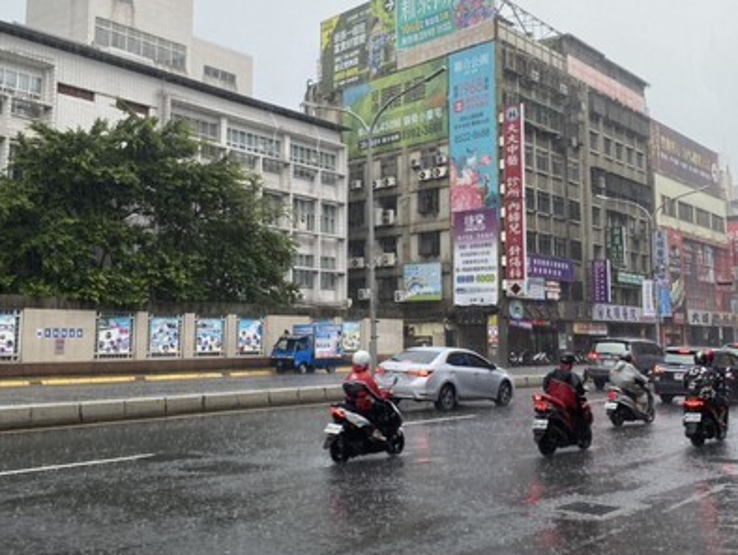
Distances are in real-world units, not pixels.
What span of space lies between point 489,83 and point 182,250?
2527 centimetres

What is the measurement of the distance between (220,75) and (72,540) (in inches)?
2379

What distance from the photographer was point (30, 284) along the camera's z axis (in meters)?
30.1

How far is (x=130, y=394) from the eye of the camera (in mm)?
21078

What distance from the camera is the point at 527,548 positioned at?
6274mm

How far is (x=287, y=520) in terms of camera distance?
713cm

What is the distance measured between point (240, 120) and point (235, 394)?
3518 centimetres

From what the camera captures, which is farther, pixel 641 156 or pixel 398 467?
pixel 641 156

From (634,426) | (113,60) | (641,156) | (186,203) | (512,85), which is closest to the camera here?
(634,426)

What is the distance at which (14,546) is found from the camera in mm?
6032

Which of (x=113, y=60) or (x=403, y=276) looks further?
(x=403, y=276)

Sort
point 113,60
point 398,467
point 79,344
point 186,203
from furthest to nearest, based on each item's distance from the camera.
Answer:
point 113,60, point 186,203, point 79,344, point 398,467

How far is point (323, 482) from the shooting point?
9.06 metres

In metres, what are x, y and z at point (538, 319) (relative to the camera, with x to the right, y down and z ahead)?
(10.93, 2.67, 53.54)

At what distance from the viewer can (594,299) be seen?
58.9 meters

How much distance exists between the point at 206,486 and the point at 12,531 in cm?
245

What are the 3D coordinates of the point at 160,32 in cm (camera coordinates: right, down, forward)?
(-1516, -1776, 5746)

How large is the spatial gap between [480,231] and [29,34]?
28.3m

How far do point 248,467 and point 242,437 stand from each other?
305 centimetres

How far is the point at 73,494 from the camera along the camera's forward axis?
8.07 metres

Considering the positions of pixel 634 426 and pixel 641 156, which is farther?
pixel 641 156

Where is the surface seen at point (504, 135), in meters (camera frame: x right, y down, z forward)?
(8.36, -8.74, 50.15)

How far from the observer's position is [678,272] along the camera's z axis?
7278 cm
